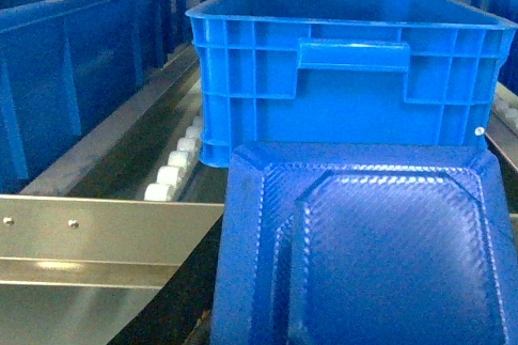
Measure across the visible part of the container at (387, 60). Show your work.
Physical size ≈ 29.8 cm
Opposite edges: (202, 76), (506, 51)
Apparent size = √((506 - 202)² + (76 - 51)²) = 305 px
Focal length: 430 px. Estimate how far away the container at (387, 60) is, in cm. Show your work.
Distance from the camera = focal length × physical size / apparent size = 430 × 29.8 / 305 = 42.0 cm
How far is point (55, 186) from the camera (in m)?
0.401
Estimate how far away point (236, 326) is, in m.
0.059
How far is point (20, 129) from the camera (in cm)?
40.9
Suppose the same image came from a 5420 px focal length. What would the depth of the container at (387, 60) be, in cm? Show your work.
Distance from the camera = focal length × physical size / apparent size = 5420 × 29.8 / 305 = 529.6 cm
